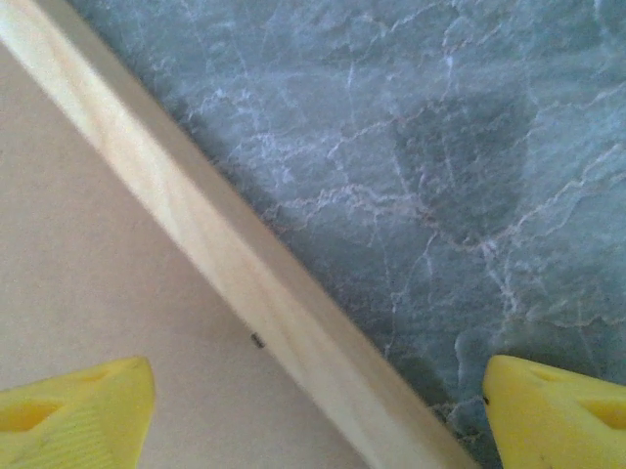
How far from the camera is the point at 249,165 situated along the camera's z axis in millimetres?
101

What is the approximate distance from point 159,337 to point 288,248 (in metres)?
0.054

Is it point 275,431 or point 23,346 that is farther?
point 23,346

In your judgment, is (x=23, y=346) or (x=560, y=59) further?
(x=23, y=346)

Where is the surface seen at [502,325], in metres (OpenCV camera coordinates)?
(0.044, 0.022, 0.090)

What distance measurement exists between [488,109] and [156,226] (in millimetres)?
93

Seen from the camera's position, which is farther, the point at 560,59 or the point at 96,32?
the point at 96,32

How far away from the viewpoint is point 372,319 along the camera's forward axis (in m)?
0.099

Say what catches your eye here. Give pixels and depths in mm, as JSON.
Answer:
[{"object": "strip", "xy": [225, 254], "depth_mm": 93}]

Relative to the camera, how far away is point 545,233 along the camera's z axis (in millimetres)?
83

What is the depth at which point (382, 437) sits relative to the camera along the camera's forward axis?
89 mm

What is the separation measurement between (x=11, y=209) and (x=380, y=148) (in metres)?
0.123

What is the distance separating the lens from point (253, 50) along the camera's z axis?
94mm

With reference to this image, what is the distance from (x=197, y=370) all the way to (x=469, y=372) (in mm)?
80

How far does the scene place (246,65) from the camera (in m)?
0.096

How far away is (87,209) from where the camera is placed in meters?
0.119

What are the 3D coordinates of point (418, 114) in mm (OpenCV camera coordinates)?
(23, -26, 86)

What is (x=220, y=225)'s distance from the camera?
3.61 inches
